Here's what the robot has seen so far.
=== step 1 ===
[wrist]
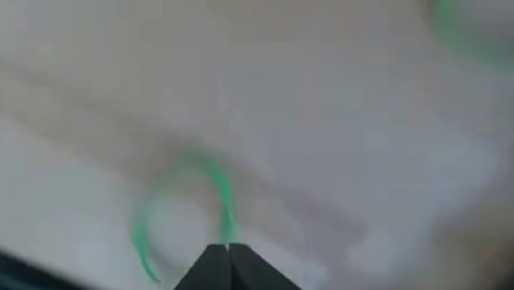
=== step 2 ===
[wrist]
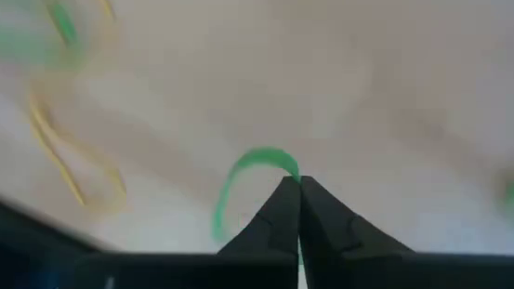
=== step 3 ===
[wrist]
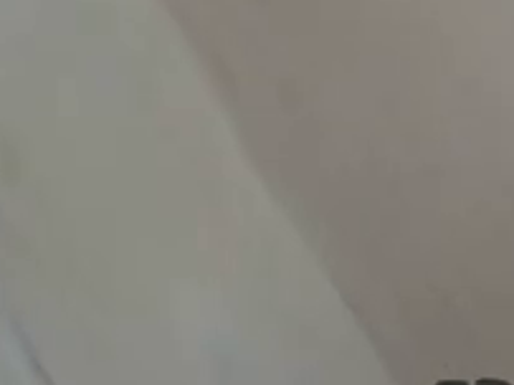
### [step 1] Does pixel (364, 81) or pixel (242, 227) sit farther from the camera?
Pixel (242, 227)

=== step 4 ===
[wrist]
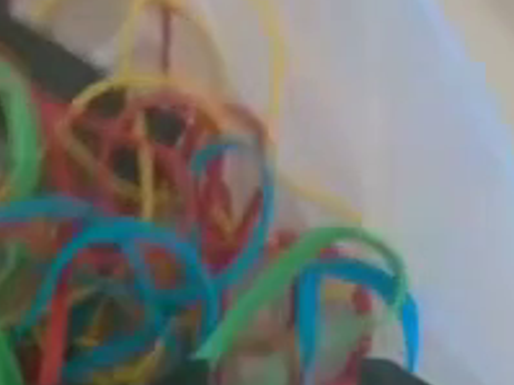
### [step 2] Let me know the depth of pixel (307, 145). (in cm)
Approx. 16.1 cm

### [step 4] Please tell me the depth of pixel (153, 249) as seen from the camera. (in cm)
Approx. 16.1 cm

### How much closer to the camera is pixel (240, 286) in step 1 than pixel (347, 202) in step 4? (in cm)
12.4 cm

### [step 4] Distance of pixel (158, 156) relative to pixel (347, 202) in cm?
Approx. 5.8 cm

